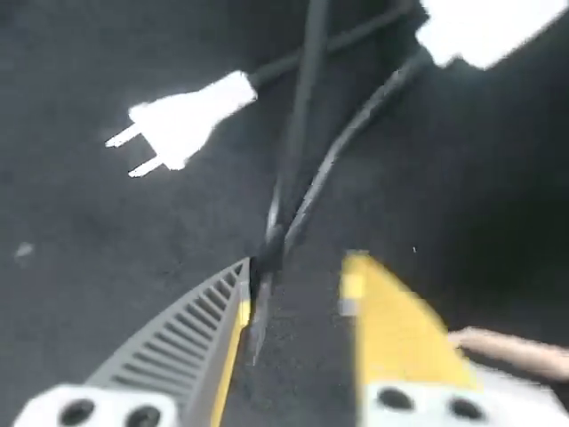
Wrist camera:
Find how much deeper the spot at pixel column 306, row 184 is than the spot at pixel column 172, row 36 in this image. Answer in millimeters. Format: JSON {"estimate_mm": 22}
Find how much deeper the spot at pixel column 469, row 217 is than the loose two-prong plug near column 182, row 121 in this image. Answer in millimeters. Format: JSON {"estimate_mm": 23}
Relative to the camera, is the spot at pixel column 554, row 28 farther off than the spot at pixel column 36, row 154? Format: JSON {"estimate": false}
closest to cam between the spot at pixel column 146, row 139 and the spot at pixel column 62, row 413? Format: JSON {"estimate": "spot at pixel column 62, row 413"}
